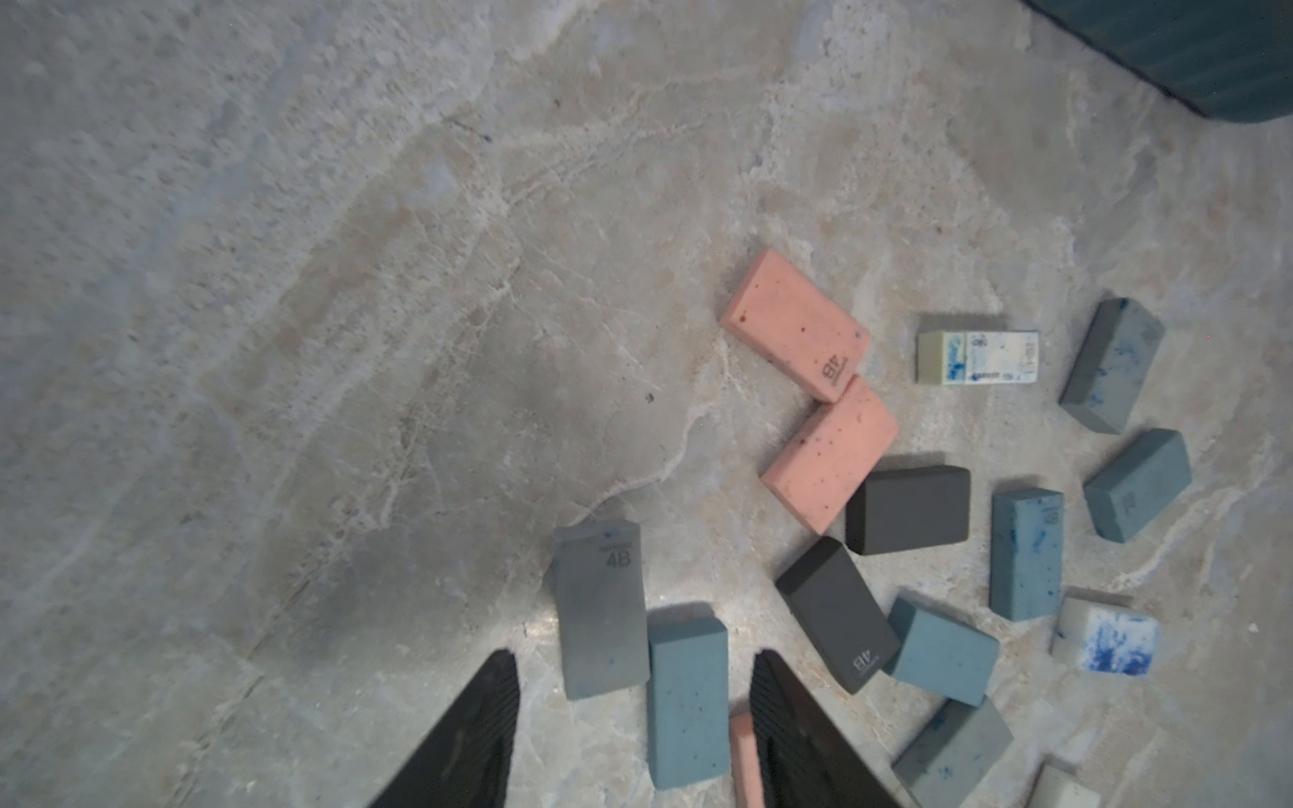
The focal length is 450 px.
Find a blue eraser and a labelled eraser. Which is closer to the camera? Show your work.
Blue eraser: at (1025, 596), depth ≈ 16.9 cm
Labelled eraser: at (783, 318), depth ≈ 13.5 cm
Compare the depths: 13.5 < 16.9
Closer to the camera: labelled eraser
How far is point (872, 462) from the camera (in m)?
0.147
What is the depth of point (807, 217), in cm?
14.5
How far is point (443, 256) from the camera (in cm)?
11.9
